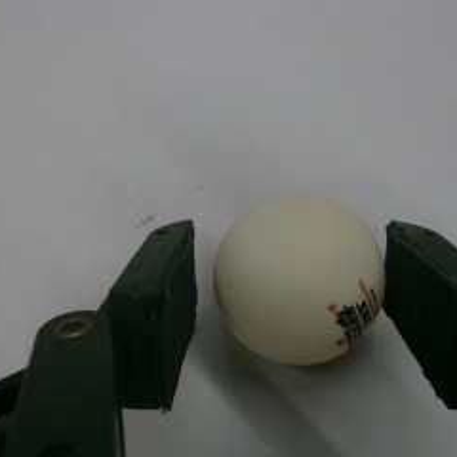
**the cream-white ping-pong ball how wide
Report lengths in centimeters.**
approximately 3.3 cm

**Could you estimate how far the cream-white ping-pong ball is from the camera in centimeters?**
approximately 7.5 cm

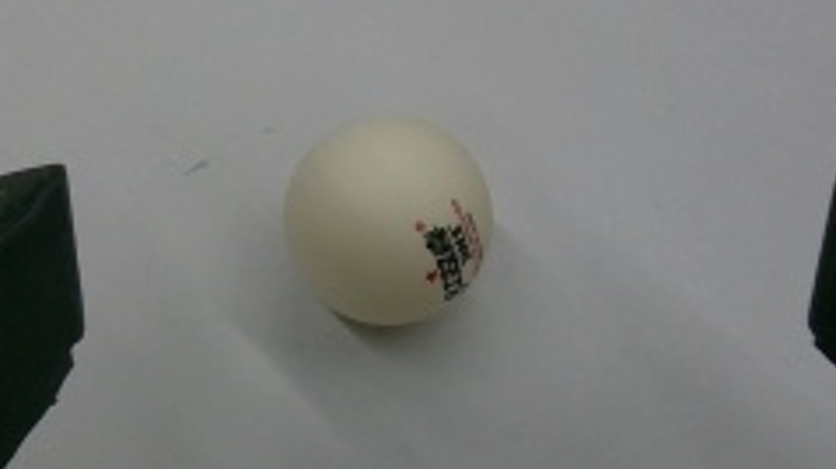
**the white ball how wide
Report lengths in centimeters.**
approximately 3.6 cm

**Could you estimate how far the white ball is from the camera in centimeters?**
approximately 12.8 cm

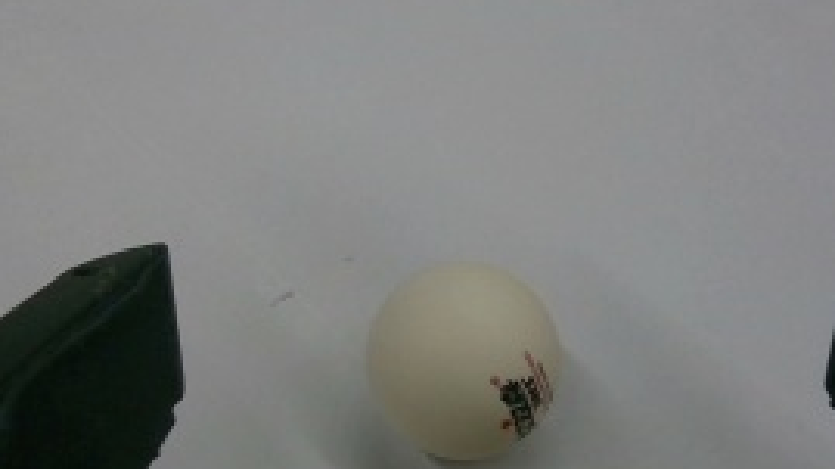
**the small white ball how wide
Report lengths in centimeters.**
approximately 3.6 cm

**Could you estimate how far the small white ball is from the camera in centimeters?**
approximately 12.1 cm

